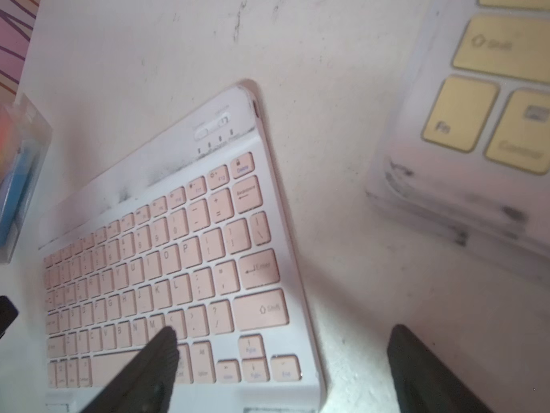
Measured against the claw, the yellow keypad at (538,114) lies right.
The approach-axis offset between the TCP and the white keyboard at (181,257) is 6.2 centimeters.
The approach-axis offset between the TCP and the yellow keypad at (538,114) is 1.2 centimeters.
To face the yellow keypad at (538,114) head-on, the arm should shift in its camera frame up.
